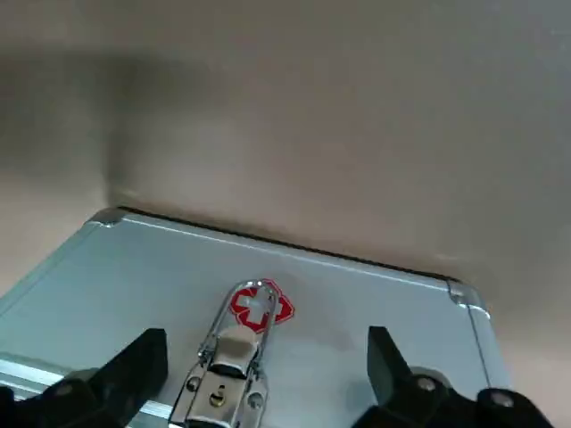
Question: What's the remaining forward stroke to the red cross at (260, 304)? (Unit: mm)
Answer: 16 mm

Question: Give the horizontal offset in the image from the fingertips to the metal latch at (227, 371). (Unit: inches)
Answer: 0.6 in to the left

